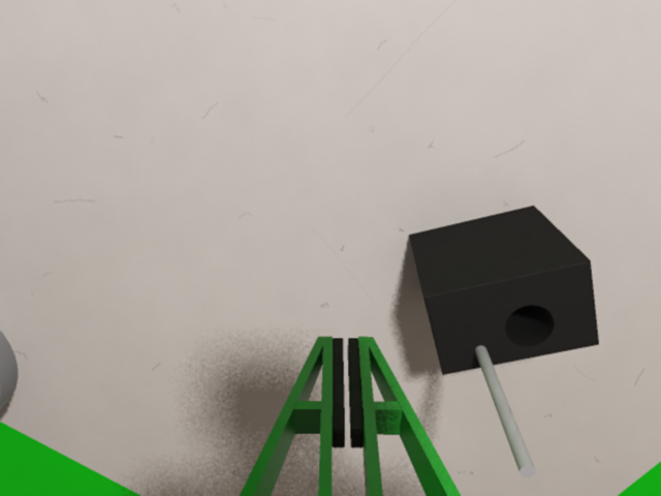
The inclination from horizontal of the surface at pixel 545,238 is 90 deg.
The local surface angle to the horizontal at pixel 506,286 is 0 deg.
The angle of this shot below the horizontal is 68 deg.
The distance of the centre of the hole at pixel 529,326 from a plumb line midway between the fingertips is 9.0 centimetres.
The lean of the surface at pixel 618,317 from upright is 90 deg.
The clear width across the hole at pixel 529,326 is 1.9 centimetres.
